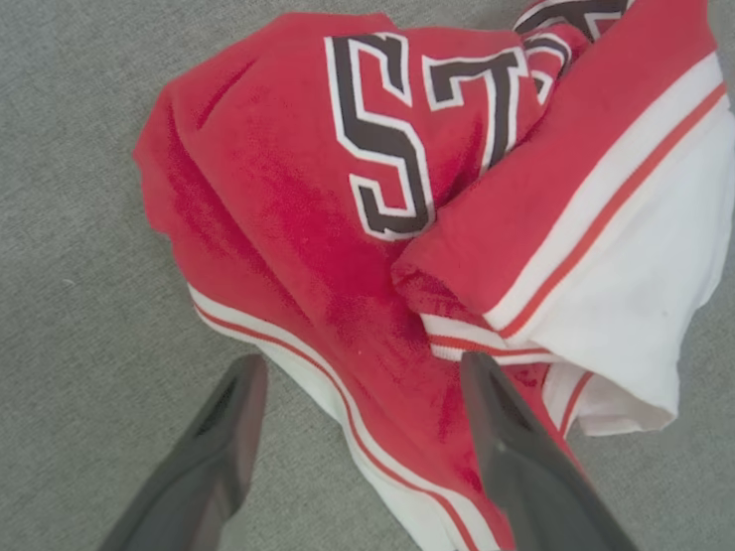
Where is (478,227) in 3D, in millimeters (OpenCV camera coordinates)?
(28, -12, 125)

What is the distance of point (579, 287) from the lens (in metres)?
0.127

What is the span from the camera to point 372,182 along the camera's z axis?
0.132m

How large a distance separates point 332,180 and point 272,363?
0.281 feet

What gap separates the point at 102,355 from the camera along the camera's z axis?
7.10 inches

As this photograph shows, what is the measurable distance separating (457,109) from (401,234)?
0.036 m

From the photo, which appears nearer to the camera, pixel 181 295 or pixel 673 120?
pixel 673 120

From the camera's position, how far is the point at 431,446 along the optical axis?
160 mm

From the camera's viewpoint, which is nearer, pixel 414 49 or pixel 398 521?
pixel 414 49

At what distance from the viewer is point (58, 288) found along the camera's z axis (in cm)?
18.0

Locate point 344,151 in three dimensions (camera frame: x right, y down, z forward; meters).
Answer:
(-0.006, -0.033, 0.129)

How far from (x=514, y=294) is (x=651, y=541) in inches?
7.07

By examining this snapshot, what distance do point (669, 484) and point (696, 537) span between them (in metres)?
0.033

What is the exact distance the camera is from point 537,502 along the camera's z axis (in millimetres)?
68

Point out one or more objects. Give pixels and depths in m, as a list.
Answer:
- garment [384,220]: 0.136 m

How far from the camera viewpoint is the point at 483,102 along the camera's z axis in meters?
0.128

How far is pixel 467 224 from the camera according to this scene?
0.125 m
